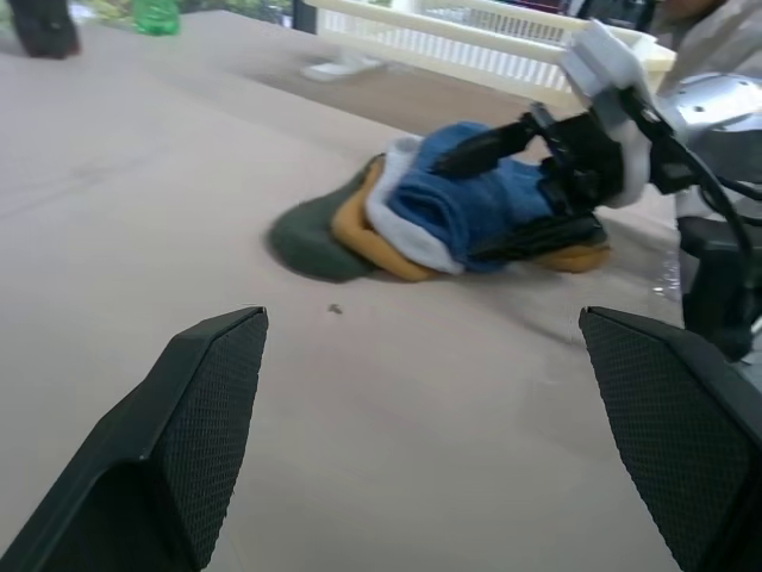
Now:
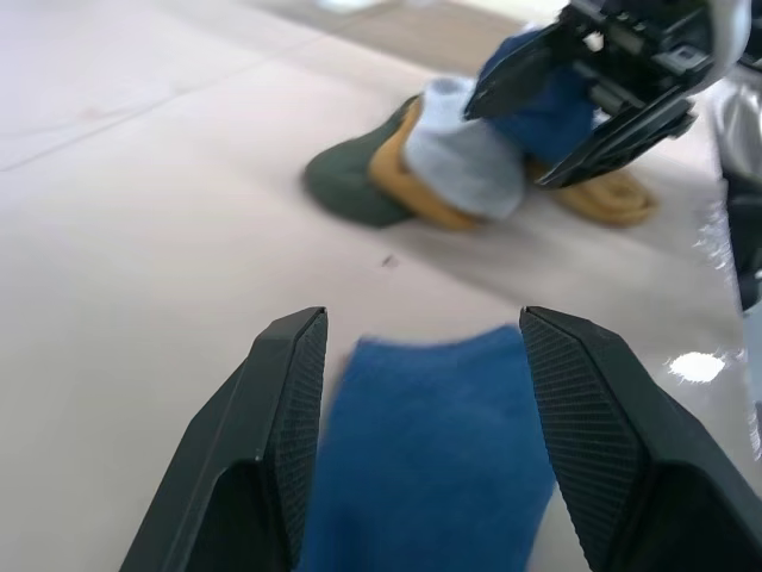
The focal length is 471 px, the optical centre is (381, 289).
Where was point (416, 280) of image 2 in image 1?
[371, 331]
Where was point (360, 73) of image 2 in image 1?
[334, 136]
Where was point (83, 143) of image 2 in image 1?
[63, 204]
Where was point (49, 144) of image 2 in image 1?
[30, 206]
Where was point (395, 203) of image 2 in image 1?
[357, 259]
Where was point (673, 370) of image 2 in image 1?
hidden
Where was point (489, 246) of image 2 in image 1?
[446, 297]
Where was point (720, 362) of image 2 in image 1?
hidden
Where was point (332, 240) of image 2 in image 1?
[293, 293]
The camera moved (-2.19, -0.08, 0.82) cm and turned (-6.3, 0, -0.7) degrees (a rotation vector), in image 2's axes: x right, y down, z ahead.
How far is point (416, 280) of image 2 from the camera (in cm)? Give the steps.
In image 1: (371, 331)
Lens distortion: small
With the camera's turn undone = (371, 331) rotated by (6.3, 0, 0.7) degrees = (371, 279)
Shift in x = 371 - 416 = -45 px
Pixels from centre = 371 - 381 = -10 px
Depth = (focal length * move right - pixels from centre * move ahead) / shift = (471 * (-2.19) - (-10) * 0.82) / (-45) = (-1031.49 - (-8.2)) / (-45) = -1023.29 / (-45) = 22.7 cm
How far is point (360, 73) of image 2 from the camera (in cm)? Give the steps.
In image 1: (334, 136)
Lens distortion: small
With the camera's turn undone = (334, 136) rotated by (6.3, 0, 0.7) degrees = (334, 76)
Shift in x = 334 - 360 = -26 px
Pixels from centre = 334 - 381 = -47 px
Depth = (focal length * move right - pixels from centre * move ahead) / shift = (471 * (-2.19) - (-47) * 0.82) / (-26) = (-1031.49 - (-38.54)) / (-26) = -992.95 / (-26) = 38.2 cm
